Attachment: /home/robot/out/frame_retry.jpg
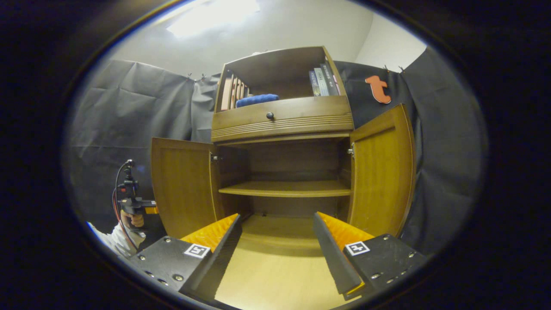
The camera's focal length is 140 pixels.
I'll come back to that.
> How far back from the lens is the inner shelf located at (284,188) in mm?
580
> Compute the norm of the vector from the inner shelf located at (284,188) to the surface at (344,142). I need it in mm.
336
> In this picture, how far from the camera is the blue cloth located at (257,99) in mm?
516
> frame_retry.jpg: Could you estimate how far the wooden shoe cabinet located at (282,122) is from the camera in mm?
463
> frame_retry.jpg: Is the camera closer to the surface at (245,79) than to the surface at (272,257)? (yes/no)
No
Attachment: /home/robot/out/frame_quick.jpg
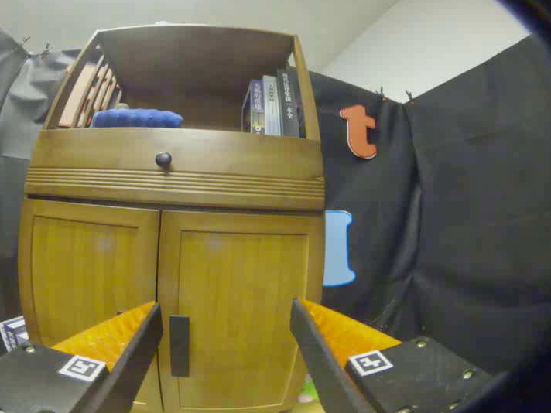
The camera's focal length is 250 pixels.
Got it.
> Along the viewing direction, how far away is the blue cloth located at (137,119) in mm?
382
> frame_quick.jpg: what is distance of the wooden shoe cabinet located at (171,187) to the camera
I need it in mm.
360
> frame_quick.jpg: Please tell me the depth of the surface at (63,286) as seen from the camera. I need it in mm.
274
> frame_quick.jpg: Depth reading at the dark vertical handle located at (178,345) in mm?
306
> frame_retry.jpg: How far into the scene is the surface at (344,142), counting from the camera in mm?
516
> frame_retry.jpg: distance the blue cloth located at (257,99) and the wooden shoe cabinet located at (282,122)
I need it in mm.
176
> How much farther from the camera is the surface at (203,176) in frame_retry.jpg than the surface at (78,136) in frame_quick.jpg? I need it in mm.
178
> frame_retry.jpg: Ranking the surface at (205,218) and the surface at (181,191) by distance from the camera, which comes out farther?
surface at (205,218)
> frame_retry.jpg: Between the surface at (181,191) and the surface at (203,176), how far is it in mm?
129
